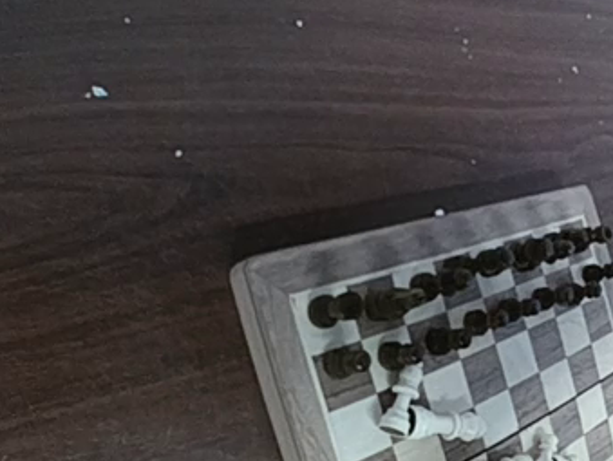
**Is the point at column 158, row 165 less than 24 cm from the camera?
A) No B) Yes**
A) No

**Is the point at column 279, row 183 less than 60 cm from the camera?
A) Yes B) No**
A) Yes

**Is the point at column 87, row 331 less than 22 cm from the camera?
A) Yes B) No**
B) No

**Is the point at column 566, row 141 less than 30 cm from the camera?
A) Yes B) No**
B) No

**Is the point at column 279, row 351 less than 20 cm from the camera?
A) Yes B) No**
B) No

**Is the point at column 203, row 248 less than 50 cm from the camera?
A) Yes B) No**
A) Yes

